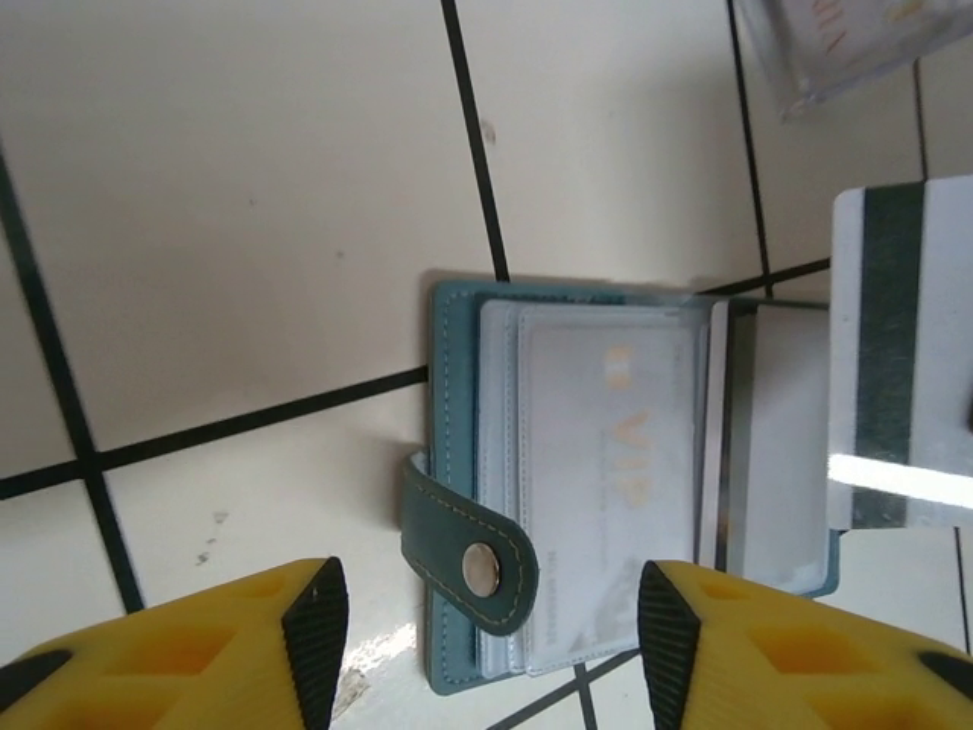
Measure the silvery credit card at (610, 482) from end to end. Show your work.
Real size ≈ 9.6 cm
Edges: (610, 307), (610, 653)
Size in pixels = 653 - 307 = 346 px
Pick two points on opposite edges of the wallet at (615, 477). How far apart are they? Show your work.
Real size ≈ 10.3 cm
Edges: (607, 286), (624, 649)
Size in pixels = √((624 - 607)² + (649 - 286)²) = 363 px
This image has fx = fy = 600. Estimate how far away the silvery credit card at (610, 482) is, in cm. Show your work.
Depth = focal length · real size / size in pixels = 600 · 9.6 / 346 = 16.6 cm
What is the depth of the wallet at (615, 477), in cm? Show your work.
Depth = focal length · real size / size in pixels = 600 · 10.3 / 363 = 17.0 cm
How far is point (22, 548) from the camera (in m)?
0.114
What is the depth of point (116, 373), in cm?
11.9
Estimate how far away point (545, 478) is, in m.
0.155
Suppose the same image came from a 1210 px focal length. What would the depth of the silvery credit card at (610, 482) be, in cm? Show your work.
Depth = focal length · real size / size in pixels = 1210 · 9.6 / 346 = 33.6 cm
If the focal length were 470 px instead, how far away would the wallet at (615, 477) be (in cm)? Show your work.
Depth = focal length · real size / size in pixels = 470 · 10.3 / 363 = 13.3 cm
